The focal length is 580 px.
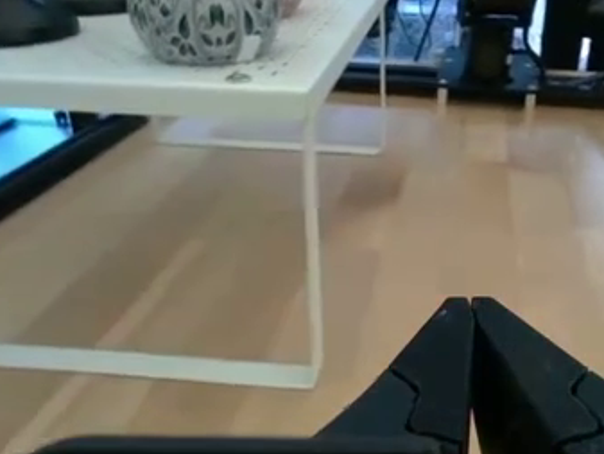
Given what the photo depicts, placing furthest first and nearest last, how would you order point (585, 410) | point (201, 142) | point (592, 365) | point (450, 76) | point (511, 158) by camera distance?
point (450, 76), point (201, 142), point (511, 158), point (592, 365), point (585, 410)

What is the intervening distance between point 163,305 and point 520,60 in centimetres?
56.2

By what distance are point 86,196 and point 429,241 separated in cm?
27.8

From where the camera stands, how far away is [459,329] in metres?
0.087

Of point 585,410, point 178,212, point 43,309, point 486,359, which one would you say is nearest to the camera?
point 585,410

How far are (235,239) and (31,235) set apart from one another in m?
0.144

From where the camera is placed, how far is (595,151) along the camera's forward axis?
1.782 feet

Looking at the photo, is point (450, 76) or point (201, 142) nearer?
point (201, 142)

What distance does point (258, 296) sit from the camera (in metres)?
0.370

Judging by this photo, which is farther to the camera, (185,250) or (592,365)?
(185,250)

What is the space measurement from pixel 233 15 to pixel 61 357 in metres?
0.205

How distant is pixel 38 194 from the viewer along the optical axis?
20.06 inches

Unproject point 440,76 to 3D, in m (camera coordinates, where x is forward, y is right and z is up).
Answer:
(0.700, 0.171, 0.187)

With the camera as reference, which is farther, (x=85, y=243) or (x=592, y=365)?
(x=85, y=243)

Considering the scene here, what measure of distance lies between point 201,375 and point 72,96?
0.149 meters

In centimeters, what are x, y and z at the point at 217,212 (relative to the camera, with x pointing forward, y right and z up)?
(47.0, -6.2, 1.1)

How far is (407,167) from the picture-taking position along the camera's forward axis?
52.6 cm

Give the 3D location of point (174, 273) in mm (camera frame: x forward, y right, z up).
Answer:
(399, -80, -30)

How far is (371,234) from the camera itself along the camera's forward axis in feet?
1.400

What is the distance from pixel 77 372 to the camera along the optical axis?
32.5cm

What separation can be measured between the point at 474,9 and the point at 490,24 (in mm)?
28

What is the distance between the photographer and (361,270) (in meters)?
0.388

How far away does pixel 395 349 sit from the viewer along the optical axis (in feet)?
1.046
